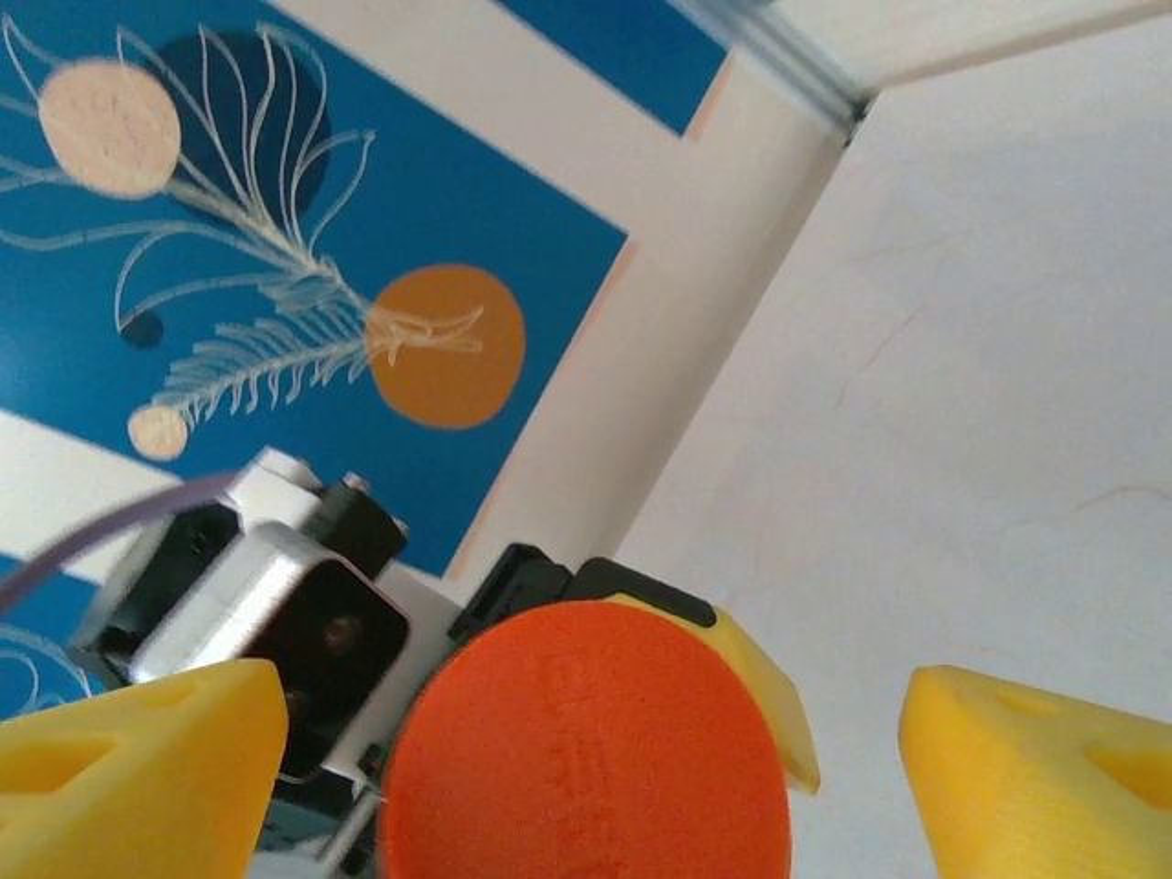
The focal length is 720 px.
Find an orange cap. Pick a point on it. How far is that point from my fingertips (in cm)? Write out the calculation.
Where the fingertips would meet: pixel (592, 696), depth ≈ 9.4 cm
Orange cap: pixel (583, 742), depth ≈ 9.0 cm
Forward = object depth − fingertip depth = 9.0 − 9.4 = -0.4 cm
Right of the fingertips ≈ -0.1 cm
Down from the fingertips ≈ 0.4 cm
Straight-line distance = √(forward² + right² + down²) = √((-0.4)² + (-0.1)² + 0.4²) = 0.6 cm
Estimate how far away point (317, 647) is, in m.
0.149
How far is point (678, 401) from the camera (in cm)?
79.5
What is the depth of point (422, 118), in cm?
65.1
